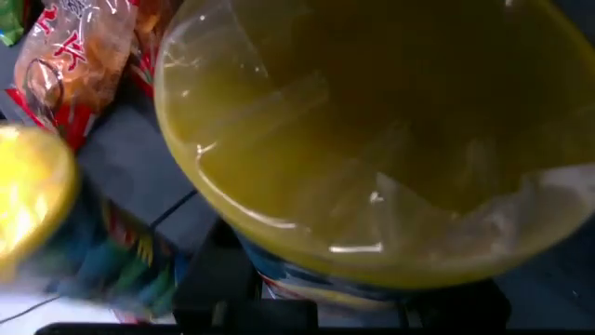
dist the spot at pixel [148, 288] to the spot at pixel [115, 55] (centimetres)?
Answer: The distance is about 29.5 cm.
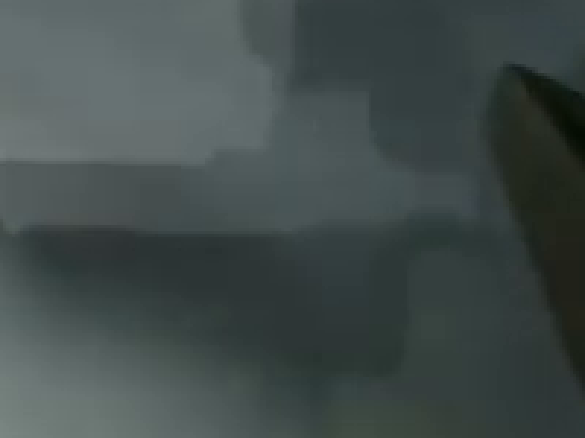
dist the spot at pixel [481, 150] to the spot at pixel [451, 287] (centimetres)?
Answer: The distance is about 2.2 cm.
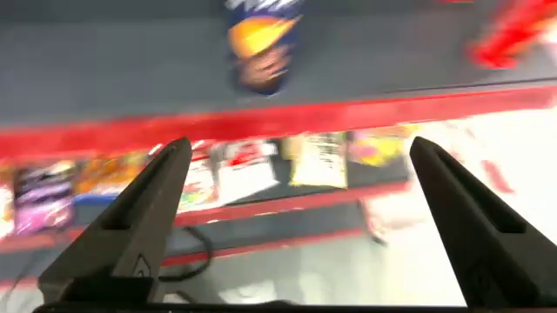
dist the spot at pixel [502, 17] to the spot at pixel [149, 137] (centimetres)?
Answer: The distance is about 44.7 cm.
